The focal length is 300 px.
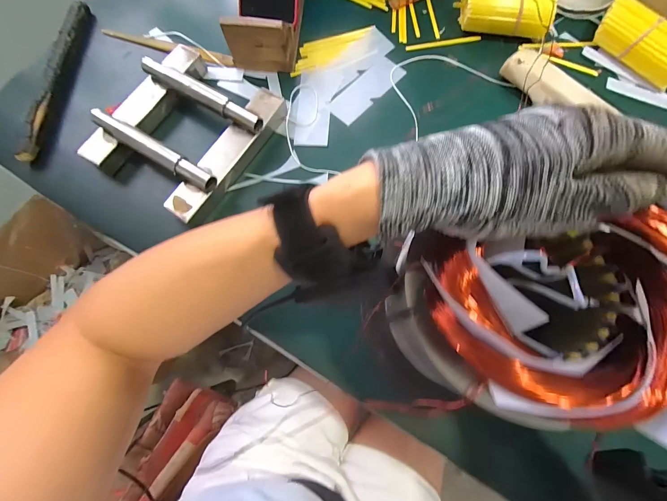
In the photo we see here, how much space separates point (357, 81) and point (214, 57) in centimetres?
20.2

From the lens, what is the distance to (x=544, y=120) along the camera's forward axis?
0.448 ft

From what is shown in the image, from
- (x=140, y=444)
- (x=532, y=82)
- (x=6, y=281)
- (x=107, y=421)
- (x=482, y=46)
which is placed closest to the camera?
(x=107, y=421)

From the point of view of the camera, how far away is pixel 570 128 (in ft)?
0.432

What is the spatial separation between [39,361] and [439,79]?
491 millimetres

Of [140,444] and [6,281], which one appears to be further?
[6,281]

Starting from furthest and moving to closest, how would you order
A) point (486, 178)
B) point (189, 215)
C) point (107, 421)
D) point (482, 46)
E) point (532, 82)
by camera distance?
point (482, 46) → point (532, 82) → point (189, 215) → point (107, 421) → point (486, 178)

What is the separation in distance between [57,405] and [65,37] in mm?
533

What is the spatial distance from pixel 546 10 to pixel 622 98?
155 millimetres

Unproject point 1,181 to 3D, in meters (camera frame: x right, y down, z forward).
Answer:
(-0.780, -0.162, 0.715)

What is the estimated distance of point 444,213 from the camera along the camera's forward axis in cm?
14.0

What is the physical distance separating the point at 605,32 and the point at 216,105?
1.679ft

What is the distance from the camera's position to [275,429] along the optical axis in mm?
433

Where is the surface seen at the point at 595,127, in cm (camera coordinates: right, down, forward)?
(11.3, -5.3, 13.1)

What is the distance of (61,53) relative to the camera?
0.423 meters

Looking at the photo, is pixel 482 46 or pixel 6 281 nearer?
pixel 482 46

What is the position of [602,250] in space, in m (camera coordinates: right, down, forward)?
(0.170, 0.000, 0.192)

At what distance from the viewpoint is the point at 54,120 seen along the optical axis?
41.6 centimetres

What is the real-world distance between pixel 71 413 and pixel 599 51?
660mm

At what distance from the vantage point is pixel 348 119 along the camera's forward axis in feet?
1.327

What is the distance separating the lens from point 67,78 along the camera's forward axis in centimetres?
43.4

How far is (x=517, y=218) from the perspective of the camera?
13.5cm
